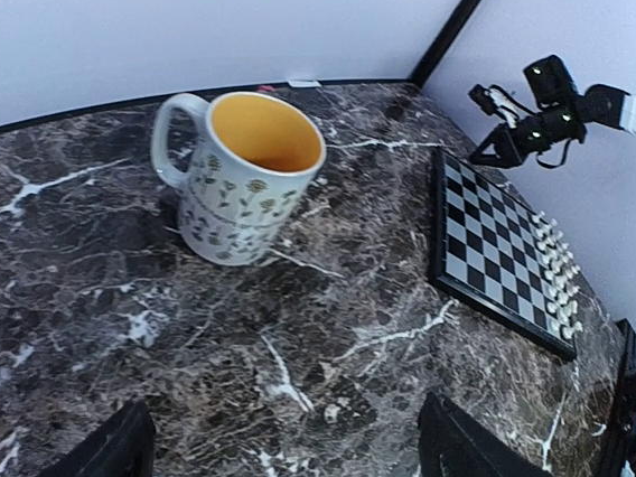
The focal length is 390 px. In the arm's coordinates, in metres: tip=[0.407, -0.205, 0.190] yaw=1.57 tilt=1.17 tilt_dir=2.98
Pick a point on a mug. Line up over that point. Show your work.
Mug: pixel (228, 170)
Where the gripper would land: (191, 465)
Gap right in the picture ≈ -0.013 m, after correcting for the viewing angle (in raw pixels, the point is right of the landing spot)
Gap up in the picture ≈ 0.161 m
Picture right, in the arm's axes = (cos(yaw), sin(yaw)) = (cos(1.57), sin(1.57)) = (0.001, 1.000)
Picture up, in the arm's axes = (-sin(yaw), cos(yaw)) = (-1.000, 0.001)
Move = gap right · picture right + gap up · picture up = -0.013 · (0.001, 1.000) + 0.161 · (-1.000, 0.001) = (-0.161, -0.013) m
New position = tip + move = (0.407, -0.205) + (-0.161, -0.013) = (0.246, -0.218) m
Length of the move = √((-0.161)² + (-0.013)²) = 0.162 m
Lined up to begin with (within 0.02 m)? 0.162 ≥ 0.02, so no
